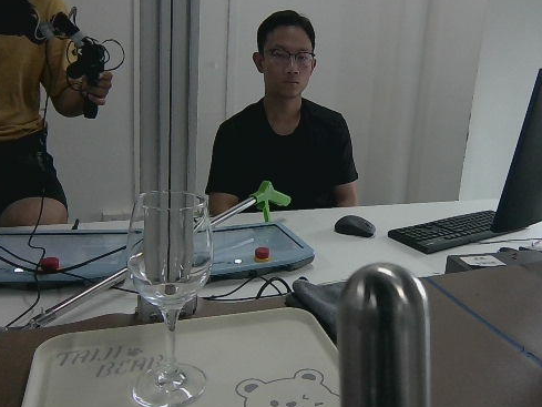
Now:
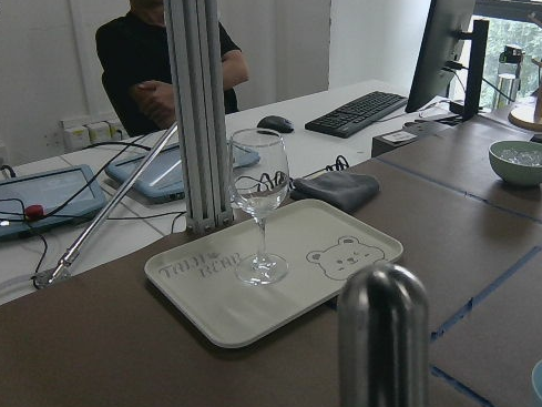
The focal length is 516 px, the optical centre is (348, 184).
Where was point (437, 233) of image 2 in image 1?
[444, 398]
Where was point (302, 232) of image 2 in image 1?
[260, 349]
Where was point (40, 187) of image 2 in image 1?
[83, 243]
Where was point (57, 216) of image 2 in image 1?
[68, 274]
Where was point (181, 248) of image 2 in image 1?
[103, 333]
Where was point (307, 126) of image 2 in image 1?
[390, 234]
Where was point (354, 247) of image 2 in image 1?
[309, 388]
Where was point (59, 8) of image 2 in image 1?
[216, 98]
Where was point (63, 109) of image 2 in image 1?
[200, 187]
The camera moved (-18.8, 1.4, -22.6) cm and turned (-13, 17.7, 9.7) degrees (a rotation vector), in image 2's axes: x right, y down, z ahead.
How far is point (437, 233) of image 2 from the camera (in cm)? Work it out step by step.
Same point in image 1: (444, 398)
Lens distortion: small
Corrected for the turn = (444, 398) rotated by (13, -17.7, -9.7) degrees = (305, 264)
Parallax in x = 305 − 437 = -132 px
Pixels from centre = 305 − 348 = -43 px
Depth = (focal length × move right − pixels from centre × move ahead) ÷ parallax = (516 × (-18.8) − (-43) × (-22.6)) ÷ (-132) = (-9700.8 − 971.8) ÷ (-132) = -10672.6 ÷ (-132) = 80.9 cm
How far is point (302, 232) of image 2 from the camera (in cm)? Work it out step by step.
Same point in image 1: (260, 349)
Lens distortion: small
Corrected for the turn = (260, 349) rotated by (13, -17.7, -9.7) degrees = (112, 263)
Parallax in x = 112 − 302 = -190 px
Pixels from centre = 112 − 348 = -236 px
Depth = (focal length × move right − pixels from centre × move ahead) ÷ parallax = (516 × (-18.8) − (-236) × (-22.6)) ÷ (-190) = (-9700.8 − 5333.6) ÷ (-190) = -15034.4 ÷ (-190) = 79.1 cm
